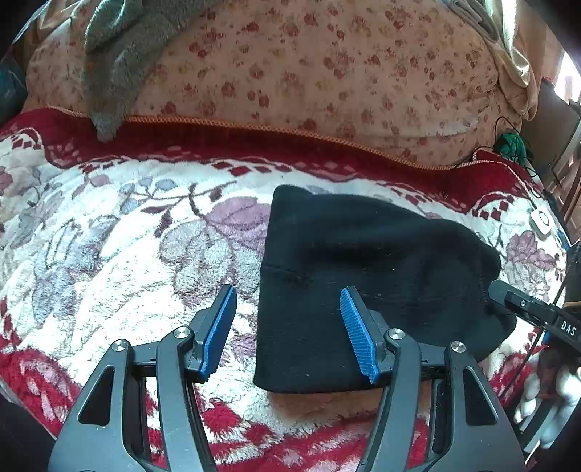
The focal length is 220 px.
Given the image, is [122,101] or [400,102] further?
[400,102]

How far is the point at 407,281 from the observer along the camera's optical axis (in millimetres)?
146

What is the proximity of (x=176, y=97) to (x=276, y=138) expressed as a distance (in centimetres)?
20.7

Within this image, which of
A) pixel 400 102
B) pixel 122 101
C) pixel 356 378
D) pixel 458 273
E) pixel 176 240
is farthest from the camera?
pixel 400 102

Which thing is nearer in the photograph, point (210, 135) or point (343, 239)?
point (343, 239)

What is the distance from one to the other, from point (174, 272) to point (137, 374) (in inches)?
4.60

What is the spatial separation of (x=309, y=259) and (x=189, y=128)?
340mm

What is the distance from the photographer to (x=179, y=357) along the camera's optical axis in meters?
0.063

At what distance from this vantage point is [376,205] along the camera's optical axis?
0.171m

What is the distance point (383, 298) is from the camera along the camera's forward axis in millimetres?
140

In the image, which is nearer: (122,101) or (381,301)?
(381,301)

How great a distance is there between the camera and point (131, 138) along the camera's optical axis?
0.312 meters

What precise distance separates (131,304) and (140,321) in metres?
0.017

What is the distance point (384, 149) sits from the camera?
1.326 feet

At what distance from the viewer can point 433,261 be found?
0.506 ft

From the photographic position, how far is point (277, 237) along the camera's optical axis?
158 millimetres

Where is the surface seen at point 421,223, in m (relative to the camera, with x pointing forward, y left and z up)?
(0.166, -0.114, 0.012)

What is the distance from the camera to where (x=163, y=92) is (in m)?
0.302

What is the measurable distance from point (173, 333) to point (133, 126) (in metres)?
0.421

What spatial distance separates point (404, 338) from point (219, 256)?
0.516 feet

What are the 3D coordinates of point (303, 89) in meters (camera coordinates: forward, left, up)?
(0.339, -0.028, 0.267)

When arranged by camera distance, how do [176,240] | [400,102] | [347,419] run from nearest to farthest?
[347,419], [176,240], [400,102]

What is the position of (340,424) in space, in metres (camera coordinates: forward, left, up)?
(0.121, -0.040, -0.140)
